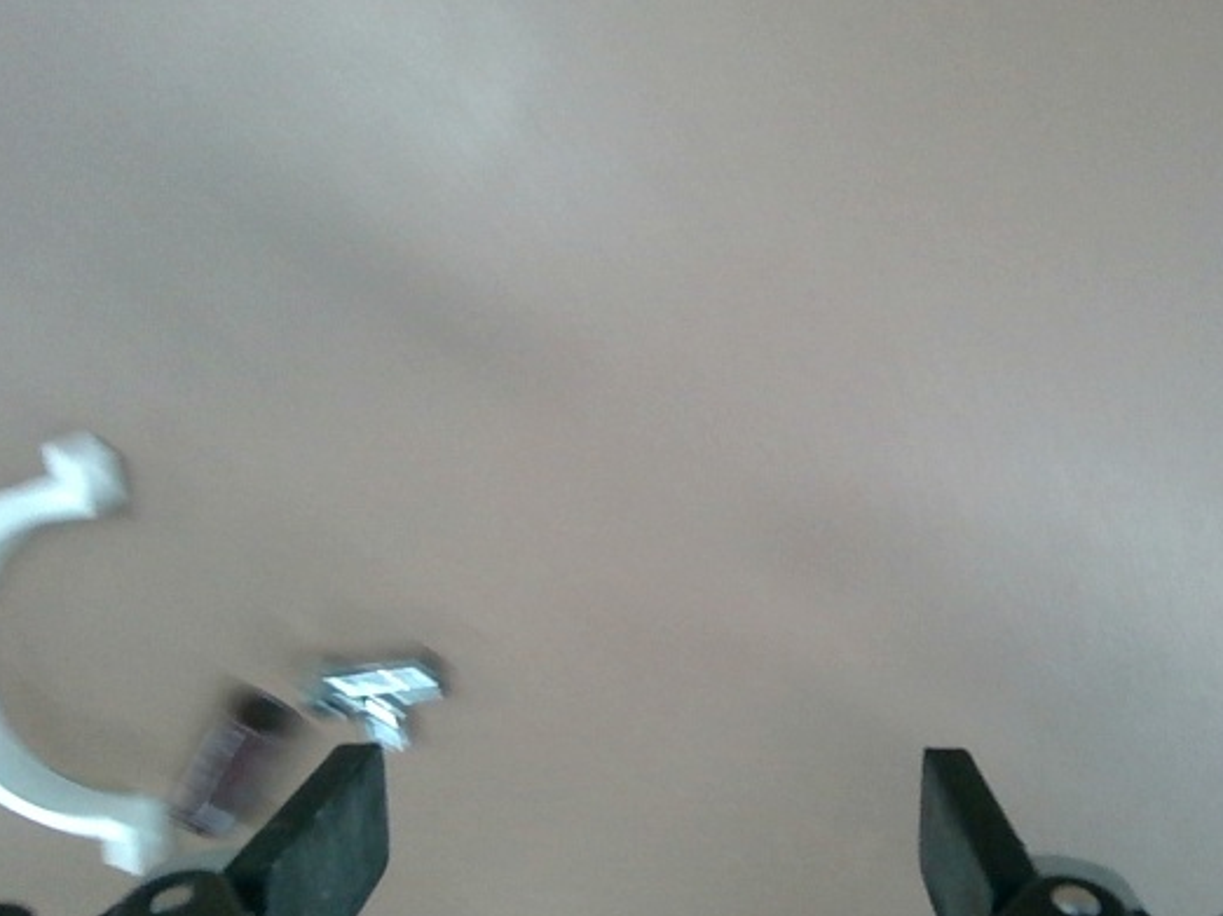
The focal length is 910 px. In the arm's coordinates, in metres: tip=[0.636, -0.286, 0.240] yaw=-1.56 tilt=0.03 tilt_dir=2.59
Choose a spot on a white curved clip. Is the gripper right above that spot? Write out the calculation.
White curved clip: at (80, 486)
Spot straight below the gripper: (696, 529)
Offset right in the image ≈ -0.275 m
Offset up in the image ≈ 0.026 m
Image right, in the arm's axes = (cos(yaw), sin(yaw)) = (cos(-1.56), sin(-1.56)) = (0.011, -1.000)
Image up, in the arm's axes = (-sin(yaw), cos(yaw)) = (1.000, 0.011)
Move = offset right · image right + offset up · image up = -0.275 · (0.011, -1.000) + 0.026 · (1.000, 0.011) = (0.023, 0.275) m
Target = tip + move = (0.636, -0.286) + (0.023, 0.275) = (0.659, -0.011) m
Length of the move = √(0.023² + 0.275²) = 0.276 m
Lined up (within 0.02 m)? 0.276 ≥ 0.02, so no
